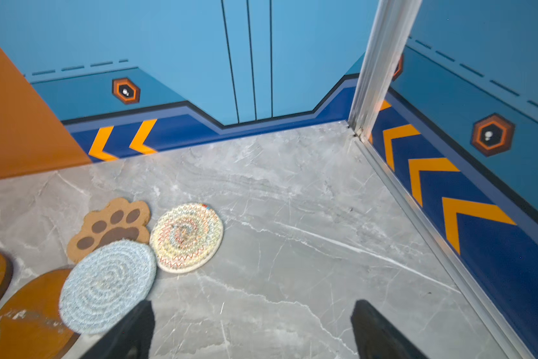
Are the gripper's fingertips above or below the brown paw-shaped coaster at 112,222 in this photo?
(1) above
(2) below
2
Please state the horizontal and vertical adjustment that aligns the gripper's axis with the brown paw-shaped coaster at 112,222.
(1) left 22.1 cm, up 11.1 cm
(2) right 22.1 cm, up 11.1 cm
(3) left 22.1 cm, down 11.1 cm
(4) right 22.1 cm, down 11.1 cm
3
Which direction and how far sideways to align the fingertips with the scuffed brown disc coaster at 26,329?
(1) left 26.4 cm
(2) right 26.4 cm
1
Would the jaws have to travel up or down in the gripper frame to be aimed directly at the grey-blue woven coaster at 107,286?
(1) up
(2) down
2
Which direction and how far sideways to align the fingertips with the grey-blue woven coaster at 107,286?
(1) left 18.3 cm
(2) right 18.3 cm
1
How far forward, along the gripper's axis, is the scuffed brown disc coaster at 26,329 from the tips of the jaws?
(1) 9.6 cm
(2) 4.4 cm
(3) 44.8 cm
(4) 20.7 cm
1
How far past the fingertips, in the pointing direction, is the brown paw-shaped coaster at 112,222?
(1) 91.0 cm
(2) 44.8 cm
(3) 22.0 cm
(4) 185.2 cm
3
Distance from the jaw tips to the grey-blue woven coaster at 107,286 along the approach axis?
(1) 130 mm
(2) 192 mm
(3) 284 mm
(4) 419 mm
1
